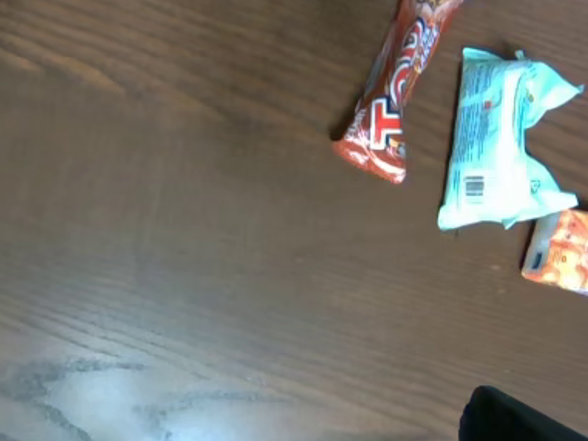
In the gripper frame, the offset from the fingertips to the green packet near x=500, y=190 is 18.3 centimeters right, 4.4 centimeters down and 23.6 centimeters forward.
